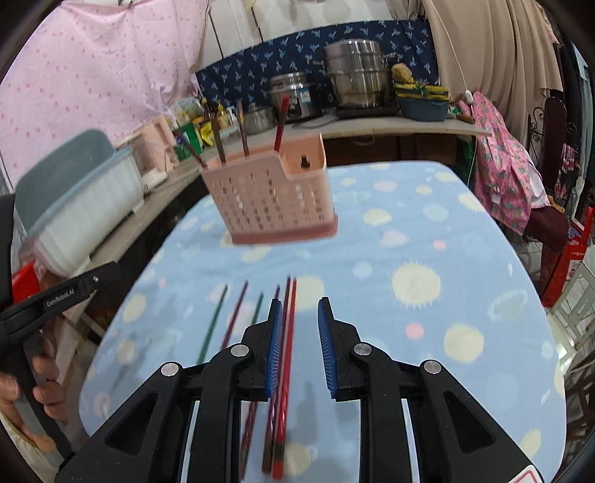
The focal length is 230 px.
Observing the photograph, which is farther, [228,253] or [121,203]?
[121,203]

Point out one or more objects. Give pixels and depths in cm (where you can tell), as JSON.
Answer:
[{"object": "red chopstick", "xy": [291, 334], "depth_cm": 24.1}, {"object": "basket", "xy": [272, 197], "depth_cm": 31.7}, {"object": "pink garment", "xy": [510, 178]}]

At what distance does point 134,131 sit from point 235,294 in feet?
3.23

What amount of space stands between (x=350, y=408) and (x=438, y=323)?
0.406 feet

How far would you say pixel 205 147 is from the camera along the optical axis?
3.562 feet

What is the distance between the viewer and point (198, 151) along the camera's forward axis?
2.959ft

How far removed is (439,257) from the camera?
0.26 metres

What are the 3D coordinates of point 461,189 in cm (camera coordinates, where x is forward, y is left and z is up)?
(36.4, -32.4, 12.1)

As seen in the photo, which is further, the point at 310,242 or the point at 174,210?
the point at 174,210

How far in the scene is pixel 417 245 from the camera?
11.40 inches

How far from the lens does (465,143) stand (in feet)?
2.34

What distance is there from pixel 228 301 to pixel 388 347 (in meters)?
0.21

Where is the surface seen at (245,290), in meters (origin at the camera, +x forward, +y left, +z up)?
(0.308, 0.073, -0.056)

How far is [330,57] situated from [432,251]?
0.93 m

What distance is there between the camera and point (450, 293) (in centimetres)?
22.1

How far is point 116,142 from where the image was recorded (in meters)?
0.64

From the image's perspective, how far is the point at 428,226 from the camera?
31.0cm
